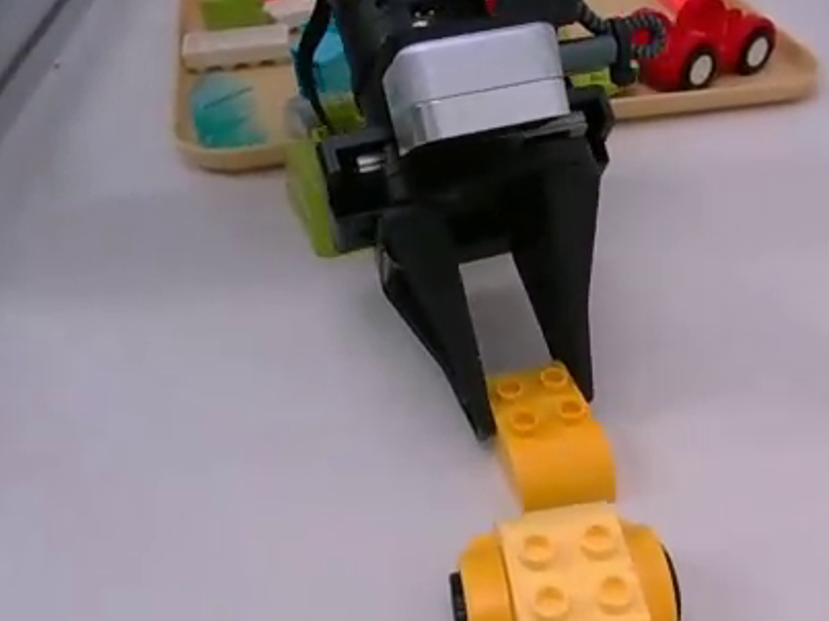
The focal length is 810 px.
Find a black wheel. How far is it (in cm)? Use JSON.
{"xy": [760, 46], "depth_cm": 48.9}
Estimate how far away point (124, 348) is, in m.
0.323
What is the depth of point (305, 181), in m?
0.357
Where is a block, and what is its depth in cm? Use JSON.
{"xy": [554, 451], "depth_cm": 25.8}
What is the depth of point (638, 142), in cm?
44.3
